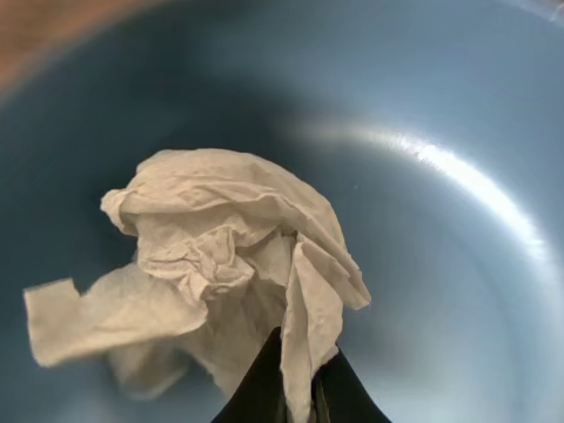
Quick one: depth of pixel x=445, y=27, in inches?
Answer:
3.5 inches
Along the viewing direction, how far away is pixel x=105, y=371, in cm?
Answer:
10.8 centimetres
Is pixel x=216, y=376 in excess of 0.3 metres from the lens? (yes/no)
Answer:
No
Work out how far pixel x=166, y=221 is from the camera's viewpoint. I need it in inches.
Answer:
3.8 inches
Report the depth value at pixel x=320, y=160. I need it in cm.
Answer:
11.8 centimetres
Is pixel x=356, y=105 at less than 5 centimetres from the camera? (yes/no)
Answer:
No
